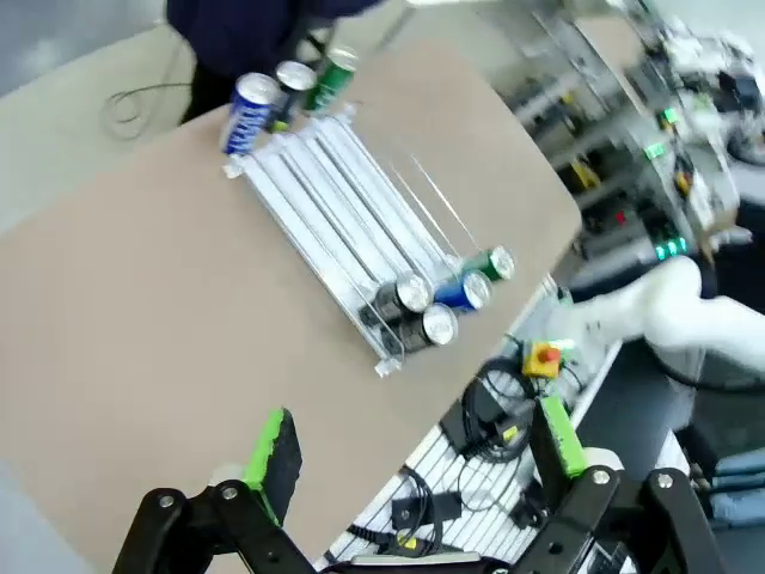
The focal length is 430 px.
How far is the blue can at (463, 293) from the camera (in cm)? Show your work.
Real span ≈ 4.8 cm
Endpoints: (455, 279), (472, 310)
Span in the image = √((472 − 455)² + (310 − 279)²) = 35 px
Depth = focal length × real span ÷ span in the image = 430 × 4.8 ÷ 35 = 59.0 cm
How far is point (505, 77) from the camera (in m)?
2.499
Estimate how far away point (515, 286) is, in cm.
81.1
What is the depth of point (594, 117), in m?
2.687
